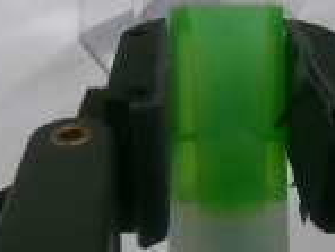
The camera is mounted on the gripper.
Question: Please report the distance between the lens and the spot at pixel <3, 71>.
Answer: ~258 mm

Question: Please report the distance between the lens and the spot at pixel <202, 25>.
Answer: ~98 mm

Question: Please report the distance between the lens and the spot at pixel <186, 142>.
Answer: ~96 mm

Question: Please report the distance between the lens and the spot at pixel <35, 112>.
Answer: ~247 mm

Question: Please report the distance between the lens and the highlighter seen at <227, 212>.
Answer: ~95 mm

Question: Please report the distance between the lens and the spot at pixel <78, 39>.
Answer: ~277 mm

